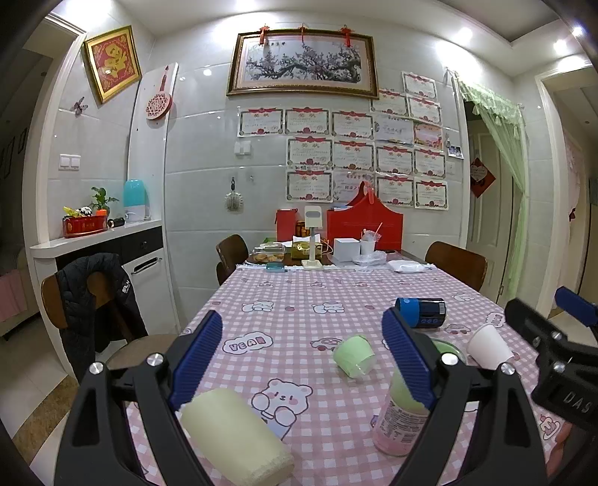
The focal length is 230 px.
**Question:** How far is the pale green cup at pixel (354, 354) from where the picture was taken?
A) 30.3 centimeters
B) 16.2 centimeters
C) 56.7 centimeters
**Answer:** A

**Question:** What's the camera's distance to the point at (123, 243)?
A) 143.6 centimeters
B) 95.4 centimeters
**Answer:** B

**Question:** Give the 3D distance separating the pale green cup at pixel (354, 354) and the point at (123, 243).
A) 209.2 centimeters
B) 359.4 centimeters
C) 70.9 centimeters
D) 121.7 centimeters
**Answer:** D

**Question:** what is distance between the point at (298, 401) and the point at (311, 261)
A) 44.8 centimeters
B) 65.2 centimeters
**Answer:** B

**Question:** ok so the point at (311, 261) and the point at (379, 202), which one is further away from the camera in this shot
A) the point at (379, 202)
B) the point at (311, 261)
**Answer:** A

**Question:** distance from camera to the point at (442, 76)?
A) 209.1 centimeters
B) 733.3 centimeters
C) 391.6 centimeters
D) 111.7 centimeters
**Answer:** D

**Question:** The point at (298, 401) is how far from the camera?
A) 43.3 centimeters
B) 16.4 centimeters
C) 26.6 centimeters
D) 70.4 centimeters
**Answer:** C

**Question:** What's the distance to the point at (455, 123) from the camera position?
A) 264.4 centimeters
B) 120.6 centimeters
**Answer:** B

